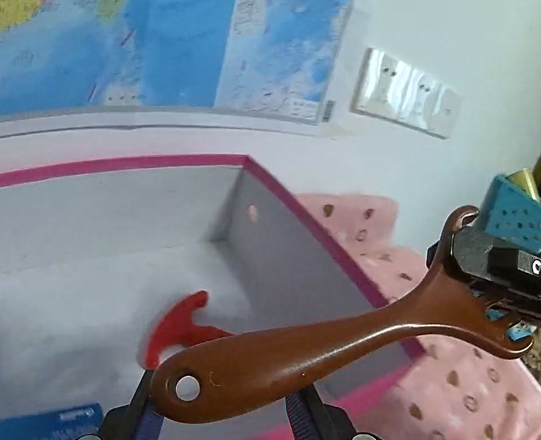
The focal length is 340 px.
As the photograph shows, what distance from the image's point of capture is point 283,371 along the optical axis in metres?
0.09

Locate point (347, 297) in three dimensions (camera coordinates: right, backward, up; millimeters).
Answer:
(54, -232, -53)

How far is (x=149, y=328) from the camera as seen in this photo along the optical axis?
0.829 ft

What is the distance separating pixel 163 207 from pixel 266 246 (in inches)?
4.00

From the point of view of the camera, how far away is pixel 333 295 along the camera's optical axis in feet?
0.80

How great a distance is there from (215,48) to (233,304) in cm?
23.5

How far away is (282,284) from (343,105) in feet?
0.76

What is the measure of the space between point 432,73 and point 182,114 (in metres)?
0.36

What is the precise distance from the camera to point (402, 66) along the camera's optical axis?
1.315ft

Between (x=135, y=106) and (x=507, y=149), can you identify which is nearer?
(x=135, y=106)

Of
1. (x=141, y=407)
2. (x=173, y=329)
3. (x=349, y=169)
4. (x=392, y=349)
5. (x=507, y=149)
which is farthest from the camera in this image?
(x=507, y=149)

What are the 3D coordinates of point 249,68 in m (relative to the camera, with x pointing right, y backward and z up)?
(-0.016, -0.312, 0.148)

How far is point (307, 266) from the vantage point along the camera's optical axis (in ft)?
0.88

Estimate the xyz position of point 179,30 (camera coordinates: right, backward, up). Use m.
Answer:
(-0.070, -0.258, 0.167)

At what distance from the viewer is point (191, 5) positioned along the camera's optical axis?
250 mm

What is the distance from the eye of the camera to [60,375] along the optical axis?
0.629ft

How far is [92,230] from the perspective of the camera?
278 mm

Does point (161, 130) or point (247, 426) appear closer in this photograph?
point (247, 426)

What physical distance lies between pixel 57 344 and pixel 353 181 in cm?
40.8

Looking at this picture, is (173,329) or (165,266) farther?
(165,266)

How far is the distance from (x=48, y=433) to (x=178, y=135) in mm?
272

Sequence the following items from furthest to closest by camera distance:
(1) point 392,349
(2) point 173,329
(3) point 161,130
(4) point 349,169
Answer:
(4) point 349,169
(3) point 161,130
(2) point 173,329
(1) point 392,349

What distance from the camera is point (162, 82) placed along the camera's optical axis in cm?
27.8
